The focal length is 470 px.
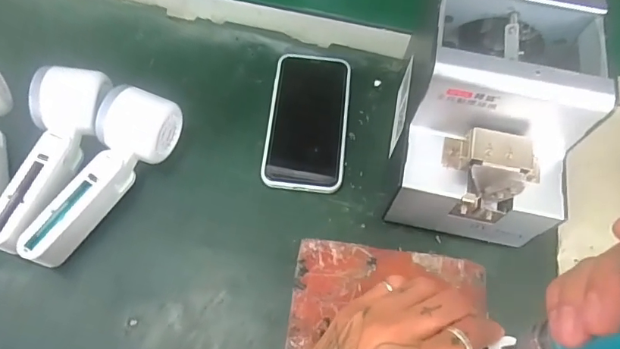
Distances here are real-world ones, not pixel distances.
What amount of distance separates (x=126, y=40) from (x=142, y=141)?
0.161 m

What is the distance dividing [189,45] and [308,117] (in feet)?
0.515

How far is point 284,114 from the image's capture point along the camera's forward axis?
0.450m

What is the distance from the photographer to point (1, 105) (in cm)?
42.6

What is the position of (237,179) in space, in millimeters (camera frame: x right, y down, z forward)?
(-66, 4, 425)

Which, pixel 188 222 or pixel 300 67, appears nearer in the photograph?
pixel 188 222

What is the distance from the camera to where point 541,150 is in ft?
1.204

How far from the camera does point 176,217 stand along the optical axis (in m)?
0.406

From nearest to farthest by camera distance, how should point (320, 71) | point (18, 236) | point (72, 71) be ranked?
point (18, 236) < point (72, 71) < point (320, 71)

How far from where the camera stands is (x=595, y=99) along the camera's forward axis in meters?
0.312

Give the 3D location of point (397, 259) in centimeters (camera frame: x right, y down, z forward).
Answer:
(6.8, 6.6, 36.4)

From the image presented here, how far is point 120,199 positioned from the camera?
1.347 ft

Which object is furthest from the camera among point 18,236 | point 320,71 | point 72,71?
point 320,71

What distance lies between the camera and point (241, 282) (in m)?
0.392

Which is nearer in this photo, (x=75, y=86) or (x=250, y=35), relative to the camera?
(x=75, y=86)

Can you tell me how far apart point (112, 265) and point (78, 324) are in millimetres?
50

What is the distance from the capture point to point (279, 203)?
418 millimetres

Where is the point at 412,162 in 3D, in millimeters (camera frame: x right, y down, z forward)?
(78, -9, 357)

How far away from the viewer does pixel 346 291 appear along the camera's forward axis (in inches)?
13.80

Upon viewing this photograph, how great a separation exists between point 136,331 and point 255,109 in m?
0.222

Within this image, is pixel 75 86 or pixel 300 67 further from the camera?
pixel 300 67

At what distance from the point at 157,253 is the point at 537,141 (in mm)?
322

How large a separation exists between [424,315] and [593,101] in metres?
0.185
